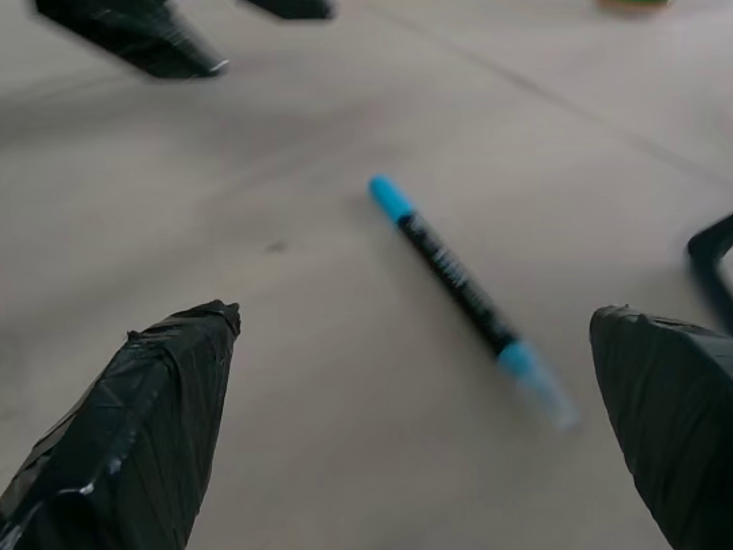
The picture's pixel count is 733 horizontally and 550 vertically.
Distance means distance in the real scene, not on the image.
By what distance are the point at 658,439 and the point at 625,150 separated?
241 millimetres

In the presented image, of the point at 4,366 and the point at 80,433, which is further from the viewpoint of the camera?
the point at 4,366

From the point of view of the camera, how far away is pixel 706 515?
2.66 inches

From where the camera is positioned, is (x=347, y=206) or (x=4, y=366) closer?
(x=4, y=366)

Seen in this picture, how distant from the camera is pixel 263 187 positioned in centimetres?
25.8

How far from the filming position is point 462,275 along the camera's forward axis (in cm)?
21.3

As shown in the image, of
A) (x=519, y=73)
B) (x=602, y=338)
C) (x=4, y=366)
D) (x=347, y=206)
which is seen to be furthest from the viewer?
(x=519, y=73)

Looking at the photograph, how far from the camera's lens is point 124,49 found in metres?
0.200

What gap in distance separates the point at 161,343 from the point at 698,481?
0.246ft

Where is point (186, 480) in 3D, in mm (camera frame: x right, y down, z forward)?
(-25, 29, 73)

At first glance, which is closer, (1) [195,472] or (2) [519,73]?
(1) [195,472]

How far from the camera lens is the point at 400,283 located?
21.5 cm

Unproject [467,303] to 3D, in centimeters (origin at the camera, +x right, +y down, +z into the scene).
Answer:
(3.8, 1.1, 20.3)

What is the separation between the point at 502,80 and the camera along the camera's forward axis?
0.336 meters

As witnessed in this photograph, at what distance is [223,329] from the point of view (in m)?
0.094

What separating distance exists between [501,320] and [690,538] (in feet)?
0.417

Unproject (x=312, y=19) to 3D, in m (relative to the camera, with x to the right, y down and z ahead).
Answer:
(-0.024, -0.114, 0.238)

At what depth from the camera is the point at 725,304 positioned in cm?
20.2

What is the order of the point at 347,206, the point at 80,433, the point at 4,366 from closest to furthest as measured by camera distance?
the point at 80,433 → the point at 4,366 → the point at 347,206

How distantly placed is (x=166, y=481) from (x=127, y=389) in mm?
13

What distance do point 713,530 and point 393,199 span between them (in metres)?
0.192

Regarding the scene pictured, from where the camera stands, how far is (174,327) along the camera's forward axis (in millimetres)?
85

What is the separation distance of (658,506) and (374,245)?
0.165 meters
